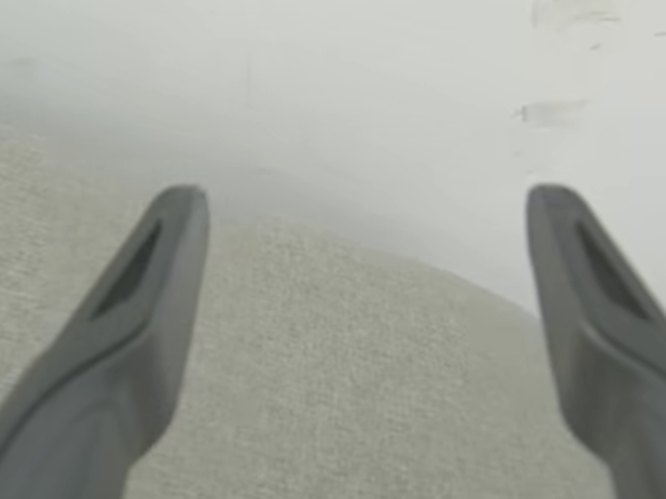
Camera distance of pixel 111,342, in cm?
Approx. 8.1 centimetres
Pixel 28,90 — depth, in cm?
Approx. 57.0 centimetres
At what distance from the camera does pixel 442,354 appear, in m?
Approx. 0.386 metres
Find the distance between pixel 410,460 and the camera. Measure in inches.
Approx. 13.2 inches
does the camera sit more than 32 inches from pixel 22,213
No
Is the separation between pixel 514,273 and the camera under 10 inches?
No
